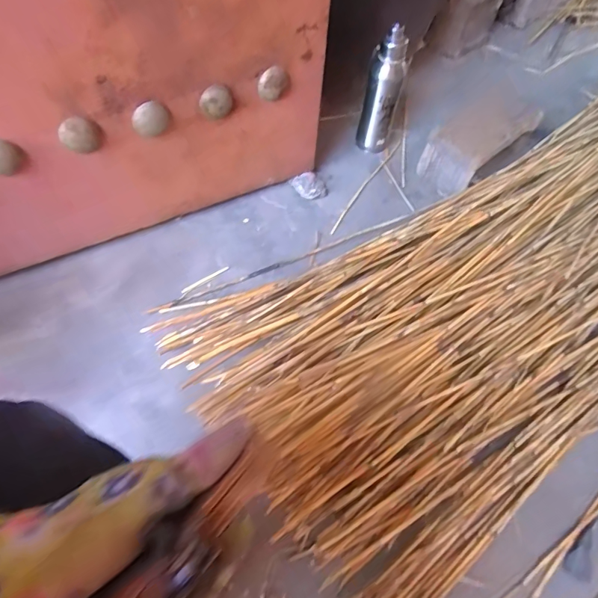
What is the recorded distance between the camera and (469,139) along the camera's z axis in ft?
3.028

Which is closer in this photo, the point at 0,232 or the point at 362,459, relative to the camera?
the point at 362,459

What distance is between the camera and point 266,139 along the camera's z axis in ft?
2.786

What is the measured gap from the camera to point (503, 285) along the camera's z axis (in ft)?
2.464

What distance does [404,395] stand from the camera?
0.642 metres

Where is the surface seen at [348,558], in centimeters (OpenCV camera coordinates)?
(7.1, 37.2, 59.6)

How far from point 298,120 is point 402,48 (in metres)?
0.274

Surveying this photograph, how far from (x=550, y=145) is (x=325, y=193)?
1.850ft

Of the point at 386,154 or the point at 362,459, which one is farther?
the point at 386,154

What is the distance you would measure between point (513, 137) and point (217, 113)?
69.4cm

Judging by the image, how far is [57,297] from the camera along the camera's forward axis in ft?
2.739

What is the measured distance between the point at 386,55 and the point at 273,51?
0.300 meters

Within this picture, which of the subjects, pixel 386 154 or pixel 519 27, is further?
pixel 519 27

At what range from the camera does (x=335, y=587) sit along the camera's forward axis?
1.899ft

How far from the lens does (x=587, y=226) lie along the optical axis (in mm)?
848

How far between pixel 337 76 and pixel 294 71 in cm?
30.2

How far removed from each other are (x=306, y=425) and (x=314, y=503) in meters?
0.103

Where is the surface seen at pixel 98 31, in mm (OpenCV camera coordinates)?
(-278, -372, 577)

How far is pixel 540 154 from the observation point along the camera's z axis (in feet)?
3.268

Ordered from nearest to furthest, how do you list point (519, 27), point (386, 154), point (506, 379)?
1. point (506, 379)
2. point (386, 154)
3. point (519, 27)

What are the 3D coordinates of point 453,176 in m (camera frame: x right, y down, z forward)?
(0.363, -0.289, 0.979)

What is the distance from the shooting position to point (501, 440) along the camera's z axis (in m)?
0.696

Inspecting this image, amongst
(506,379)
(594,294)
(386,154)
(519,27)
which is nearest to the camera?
(506,379)
